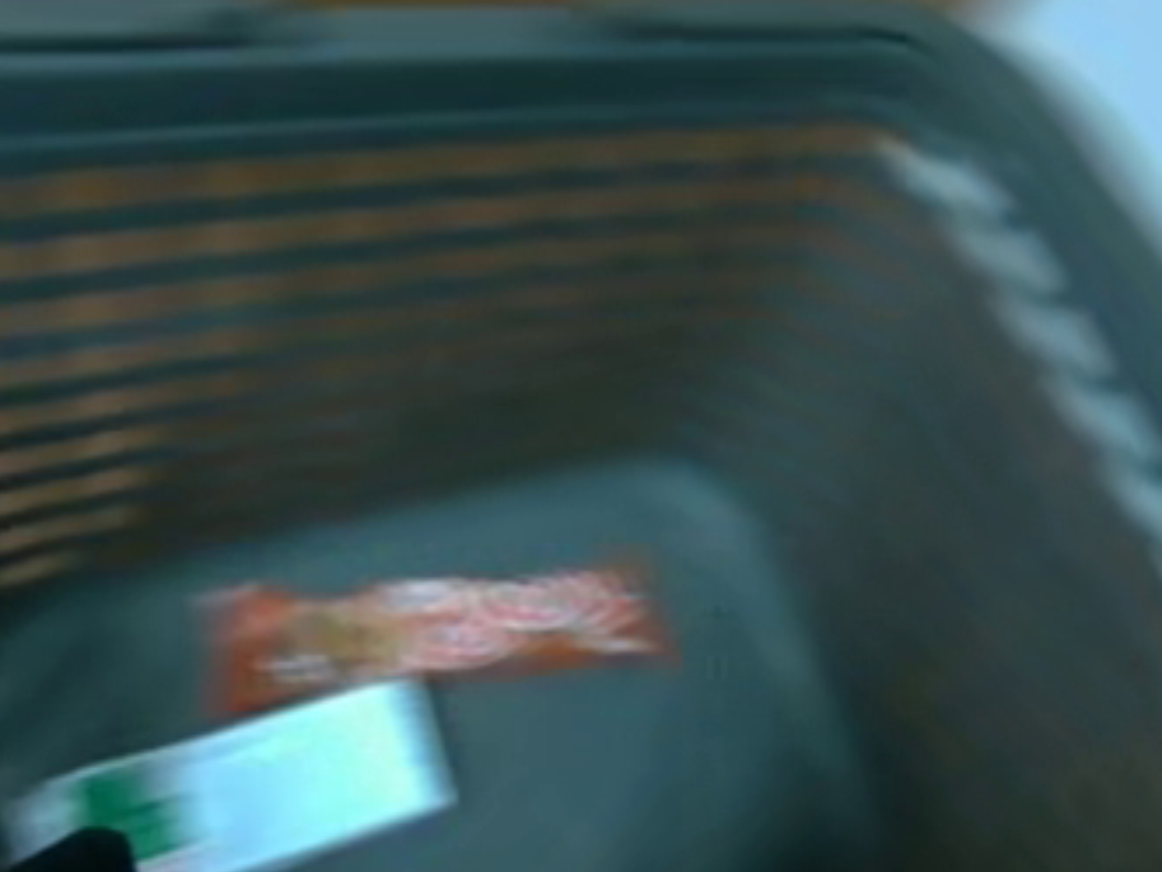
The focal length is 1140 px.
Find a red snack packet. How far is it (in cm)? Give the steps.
Position in the image: (306, 646)
Edges: (217, 655), (643, 591)
Span in pixels = sqrt((643 - 217)**2 + (655 - 591)**2) = 431 px
Physical span ~ 17.9 cm
Depth = focal length * physical span / span in pixels = 1140 * 17.9 / 431 = 47.3 cm
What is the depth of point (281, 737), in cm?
41.1
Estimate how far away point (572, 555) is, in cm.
51.3
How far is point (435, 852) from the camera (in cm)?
43.3
